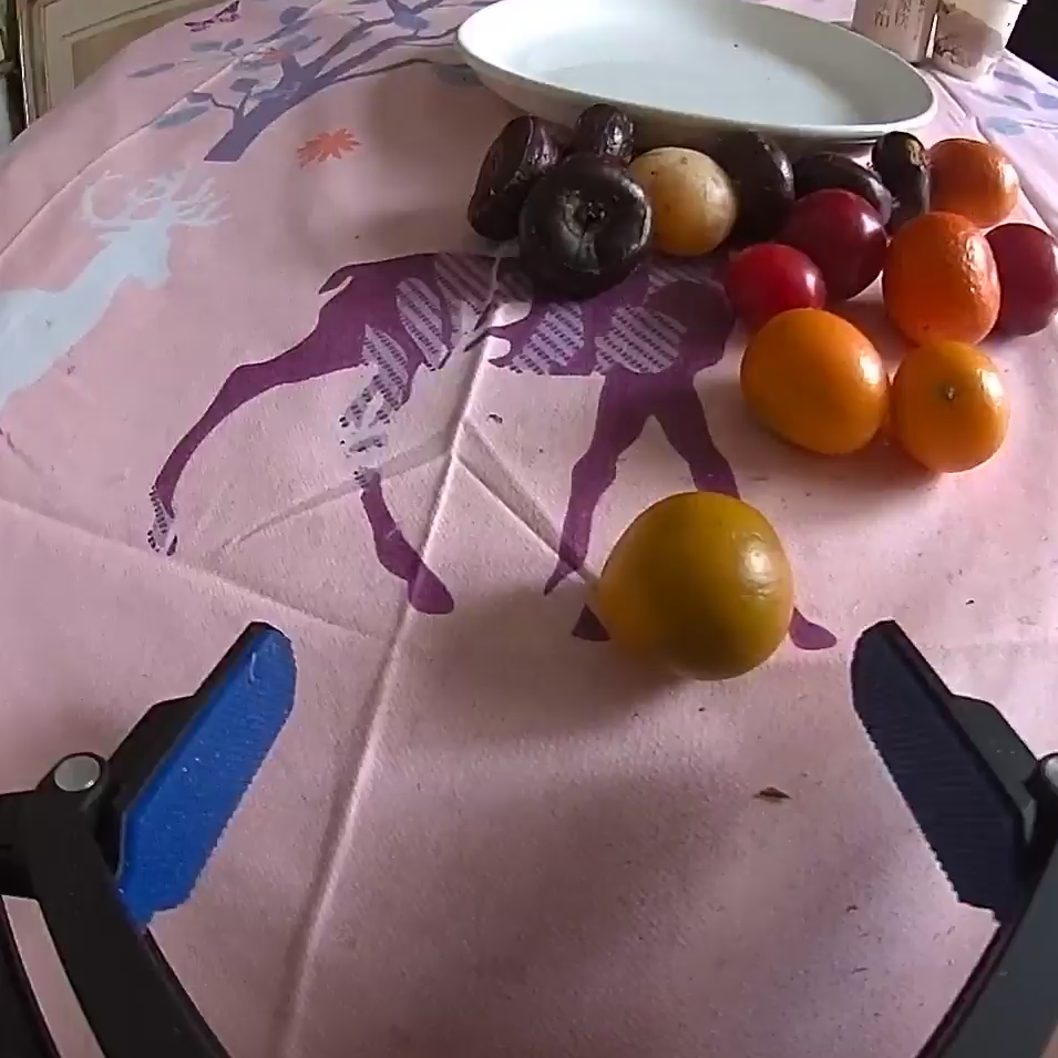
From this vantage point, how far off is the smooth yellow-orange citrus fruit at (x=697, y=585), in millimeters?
About 116 mm

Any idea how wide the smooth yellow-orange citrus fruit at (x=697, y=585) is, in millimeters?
About 37 mm

